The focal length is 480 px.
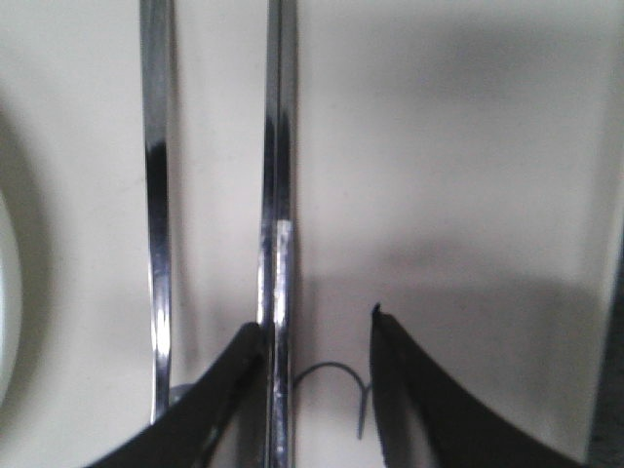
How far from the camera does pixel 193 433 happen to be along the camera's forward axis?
0.230ft

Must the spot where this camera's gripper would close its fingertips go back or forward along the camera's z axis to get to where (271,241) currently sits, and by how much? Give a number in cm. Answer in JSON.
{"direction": "forward", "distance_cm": 3.2}

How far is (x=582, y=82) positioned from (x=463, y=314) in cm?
7.6

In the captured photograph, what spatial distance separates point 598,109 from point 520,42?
30 mm

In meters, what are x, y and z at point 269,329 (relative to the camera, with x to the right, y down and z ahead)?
(-0.012, 0.033, 0.149)

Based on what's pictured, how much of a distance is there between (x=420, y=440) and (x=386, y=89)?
105 mm

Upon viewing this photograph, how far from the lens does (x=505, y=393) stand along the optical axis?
147 mm

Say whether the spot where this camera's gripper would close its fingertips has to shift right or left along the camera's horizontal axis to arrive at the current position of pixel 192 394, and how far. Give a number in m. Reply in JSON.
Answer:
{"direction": "left", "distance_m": 0.023}

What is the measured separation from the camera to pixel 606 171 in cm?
14.1

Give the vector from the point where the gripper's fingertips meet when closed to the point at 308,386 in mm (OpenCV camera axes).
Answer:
(-3, 20, 35)

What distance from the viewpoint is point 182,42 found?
0.148 m

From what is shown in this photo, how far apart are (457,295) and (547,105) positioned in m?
0.062

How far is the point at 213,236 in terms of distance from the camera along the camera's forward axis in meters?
0.151

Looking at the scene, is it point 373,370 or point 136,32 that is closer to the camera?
point 373,370

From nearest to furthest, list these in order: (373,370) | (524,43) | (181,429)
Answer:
(181,429) < (373,370) < (524,43)

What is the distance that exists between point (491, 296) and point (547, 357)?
0.079 feet

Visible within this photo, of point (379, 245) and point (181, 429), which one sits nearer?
point (181, 429)

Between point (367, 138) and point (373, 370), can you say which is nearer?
point (373, 370)

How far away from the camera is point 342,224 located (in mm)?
149

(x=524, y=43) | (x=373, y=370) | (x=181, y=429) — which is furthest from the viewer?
(x=524, y=43)

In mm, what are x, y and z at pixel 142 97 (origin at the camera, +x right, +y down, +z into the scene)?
(-51, -38, 148)

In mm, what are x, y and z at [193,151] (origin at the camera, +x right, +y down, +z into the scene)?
(-36, -22, 150)

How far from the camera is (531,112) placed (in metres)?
0.143

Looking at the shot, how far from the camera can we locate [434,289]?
148 mm

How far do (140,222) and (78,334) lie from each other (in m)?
0.042

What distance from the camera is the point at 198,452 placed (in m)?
0.065

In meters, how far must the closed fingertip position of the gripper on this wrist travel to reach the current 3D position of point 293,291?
0.037
